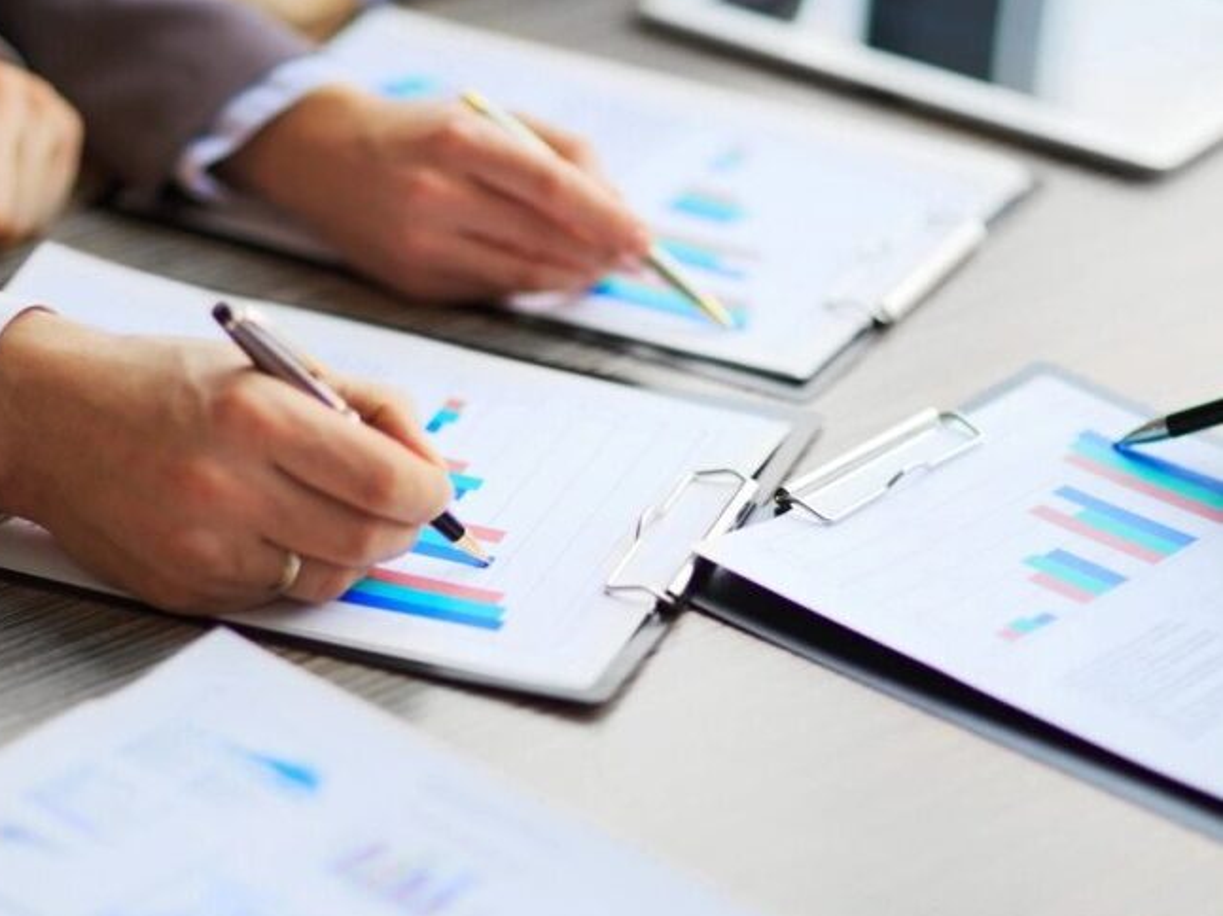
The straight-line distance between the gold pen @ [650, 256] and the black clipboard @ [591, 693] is 26.2 centimeters.
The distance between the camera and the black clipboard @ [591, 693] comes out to 95.4 centimeters.
